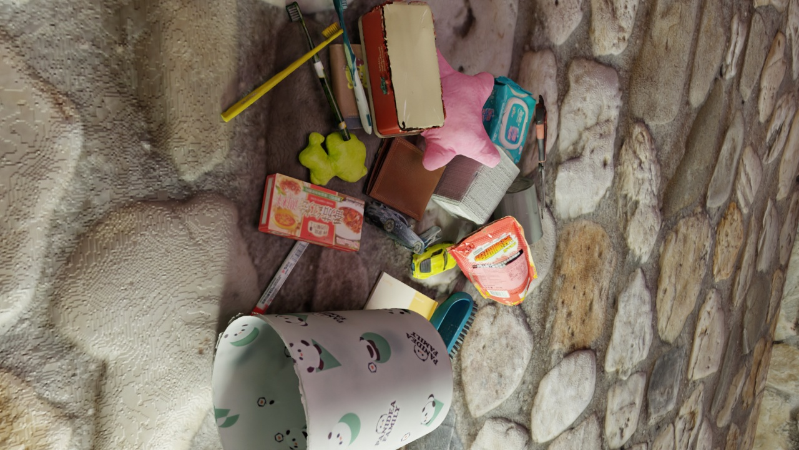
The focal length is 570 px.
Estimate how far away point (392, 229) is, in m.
0.85
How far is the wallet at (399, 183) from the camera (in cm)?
88.0
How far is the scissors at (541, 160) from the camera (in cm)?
103.4
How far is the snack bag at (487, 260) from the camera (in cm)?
99.2
